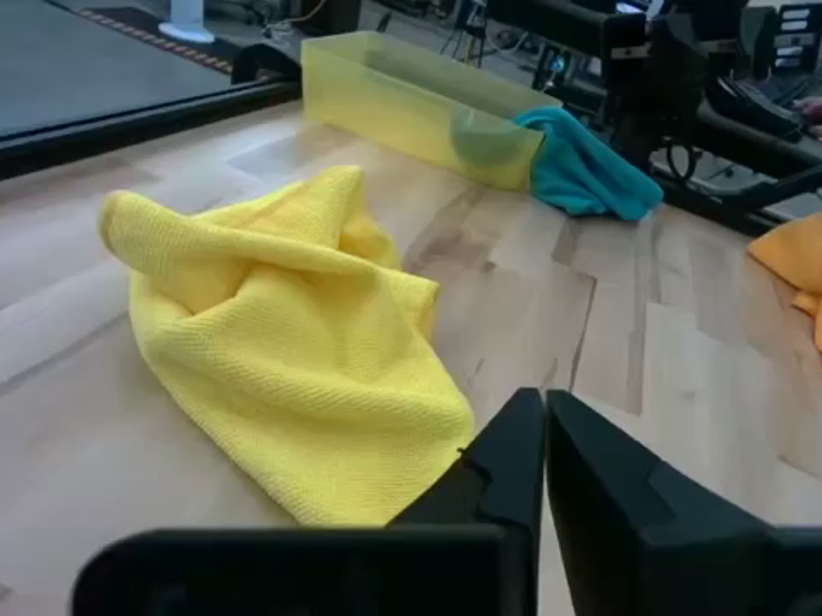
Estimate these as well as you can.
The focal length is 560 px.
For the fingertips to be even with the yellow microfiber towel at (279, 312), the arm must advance 0.10 metres.
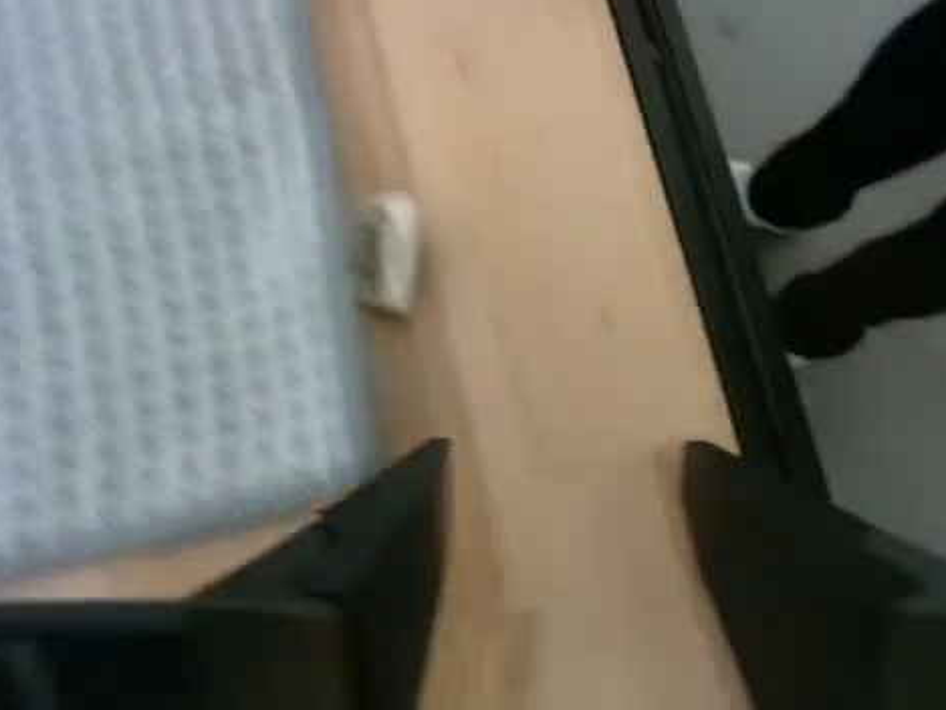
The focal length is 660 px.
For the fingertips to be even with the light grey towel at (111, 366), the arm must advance 0.03 metres.
